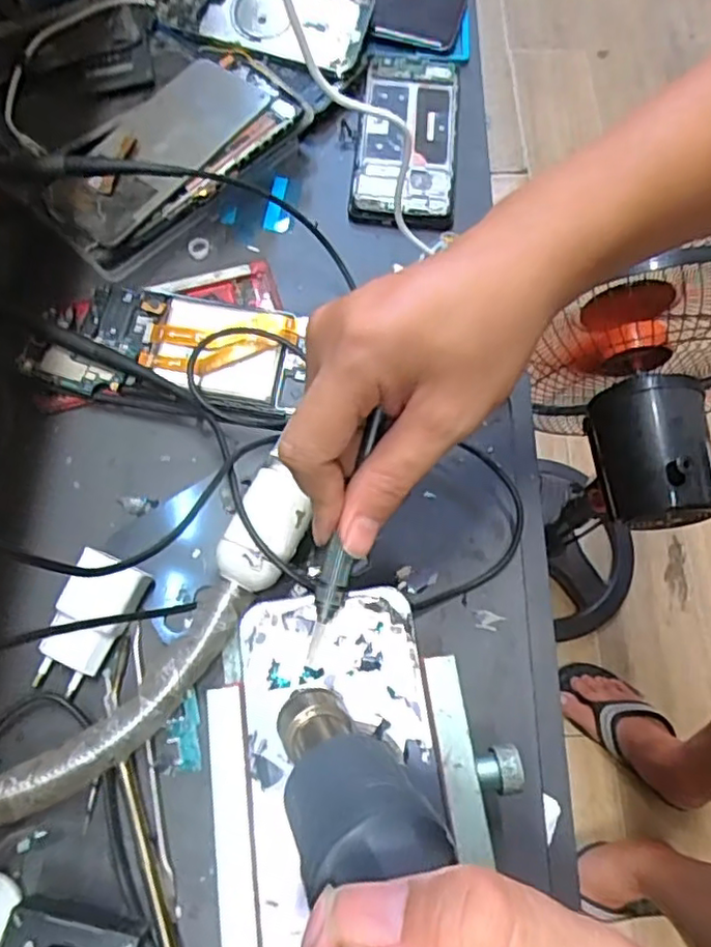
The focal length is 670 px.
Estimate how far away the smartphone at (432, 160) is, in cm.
49.9
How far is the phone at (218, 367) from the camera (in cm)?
41.2
